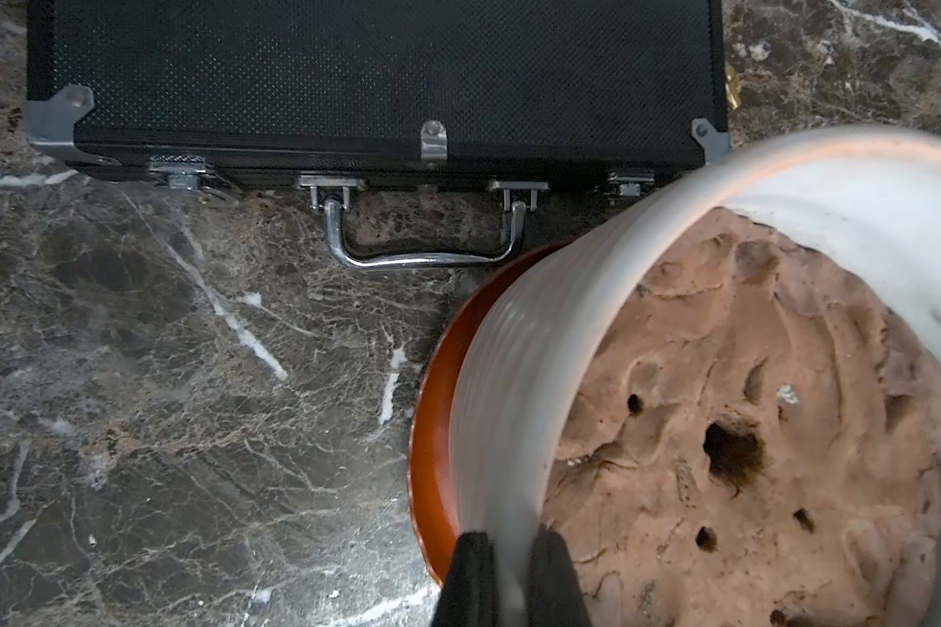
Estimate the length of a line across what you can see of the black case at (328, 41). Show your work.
Physical span: about 29.2 cm
Edge pixels: (28, 41), (721, 41)
Span in pixels = 721 - 28 = 693 px
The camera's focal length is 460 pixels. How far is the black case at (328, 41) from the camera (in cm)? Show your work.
Depth = focal length * physical span / span in pixels = 460 * 29.2 / 693 = 19.4 cm
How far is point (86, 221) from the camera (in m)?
0.221
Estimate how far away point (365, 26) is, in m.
0.196
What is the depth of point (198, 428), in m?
0.227
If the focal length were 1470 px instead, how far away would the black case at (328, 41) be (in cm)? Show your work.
Depth = focal length * physical span / span in pixels = 1470 * 29.2 / 693 = 61.9 cm
